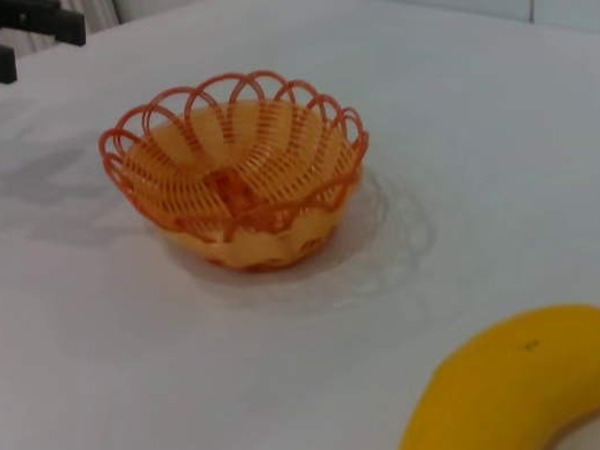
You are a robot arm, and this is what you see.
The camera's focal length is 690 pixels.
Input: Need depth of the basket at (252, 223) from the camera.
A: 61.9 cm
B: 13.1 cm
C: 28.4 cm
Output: C: 28.4 cm
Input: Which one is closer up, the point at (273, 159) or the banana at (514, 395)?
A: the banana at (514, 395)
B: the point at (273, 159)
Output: A: the banana at (514, 395)
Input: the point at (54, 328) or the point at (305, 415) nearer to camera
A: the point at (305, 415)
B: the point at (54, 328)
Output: A: the point at (305, 415)
